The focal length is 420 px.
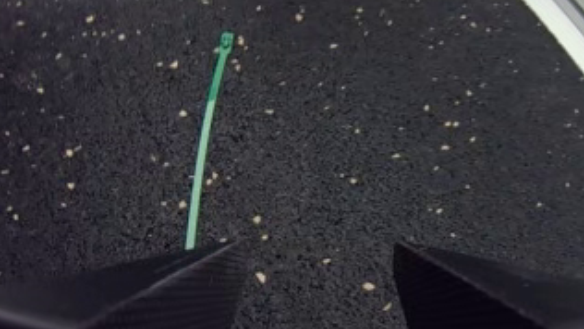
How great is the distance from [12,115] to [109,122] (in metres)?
0.076

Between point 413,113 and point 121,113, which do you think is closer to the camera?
point 121,113

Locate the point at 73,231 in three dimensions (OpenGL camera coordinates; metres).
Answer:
(-0.124, -0.039, -0.214)

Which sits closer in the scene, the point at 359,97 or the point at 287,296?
the point at 287,296

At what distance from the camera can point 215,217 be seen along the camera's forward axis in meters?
0.231

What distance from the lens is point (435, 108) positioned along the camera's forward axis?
0.284 m

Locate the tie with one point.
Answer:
(204,145)

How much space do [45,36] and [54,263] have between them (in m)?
0.171

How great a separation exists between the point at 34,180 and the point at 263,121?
150 mm

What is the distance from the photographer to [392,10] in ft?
1.058

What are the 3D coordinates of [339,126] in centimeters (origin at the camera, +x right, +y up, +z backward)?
(3.0, 2.4, -26.7)

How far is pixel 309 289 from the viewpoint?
0.721 ft

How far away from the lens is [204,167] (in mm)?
242

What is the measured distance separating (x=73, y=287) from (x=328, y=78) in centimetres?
24.0

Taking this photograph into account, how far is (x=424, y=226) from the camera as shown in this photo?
24.4cm

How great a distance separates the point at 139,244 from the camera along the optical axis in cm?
21.7

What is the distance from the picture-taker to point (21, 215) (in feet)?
0.695

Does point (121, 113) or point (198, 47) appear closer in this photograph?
point (121, 113)
